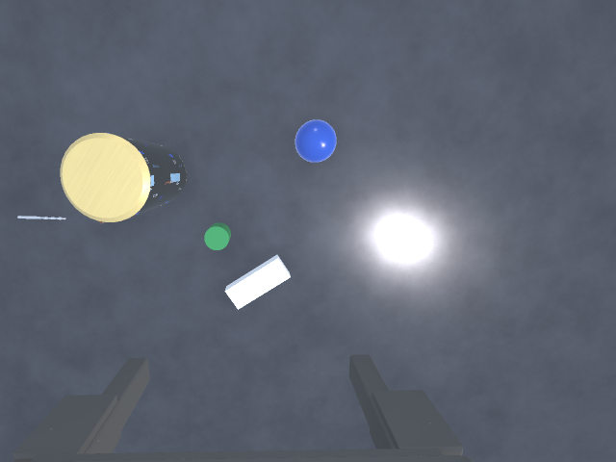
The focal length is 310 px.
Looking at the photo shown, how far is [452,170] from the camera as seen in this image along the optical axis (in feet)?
1.24

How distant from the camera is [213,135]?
32.6 cm

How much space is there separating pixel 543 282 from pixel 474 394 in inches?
6.77

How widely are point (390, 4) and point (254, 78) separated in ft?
0.52

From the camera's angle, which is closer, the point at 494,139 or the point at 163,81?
the point at 163,81

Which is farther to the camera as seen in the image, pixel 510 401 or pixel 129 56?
pixel 510 401

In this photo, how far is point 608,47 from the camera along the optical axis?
0.38m

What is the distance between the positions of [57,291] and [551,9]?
63.0 centimetres

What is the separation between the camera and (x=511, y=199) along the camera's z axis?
397 mm

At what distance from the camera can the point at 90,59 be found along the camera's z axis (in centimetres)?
29.1

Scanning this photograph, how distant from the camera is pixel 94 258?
331 mm

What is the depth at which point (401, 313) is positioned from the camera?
0.41 m

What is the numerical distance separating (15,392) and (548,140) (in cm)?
71.4

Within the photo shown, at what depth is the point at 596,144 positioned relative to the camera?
399 millimetres

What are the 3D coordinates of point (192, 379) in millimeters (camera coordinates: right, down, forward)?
(-153, 192, 382)

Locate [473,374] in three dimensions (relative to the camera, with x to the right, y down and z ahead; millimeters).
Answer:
(212, 191, 443)

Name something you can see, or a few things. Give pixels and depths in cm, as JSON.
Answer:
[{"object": "can", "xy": [119, 176], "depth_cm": 20.9}, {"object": "ball", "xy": [316, 141], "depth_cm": 30.4}, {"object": "block", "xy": [257, 282], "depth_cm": 35.3}, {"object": "cylinder", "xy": [218, 236], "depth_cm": 32.6}]
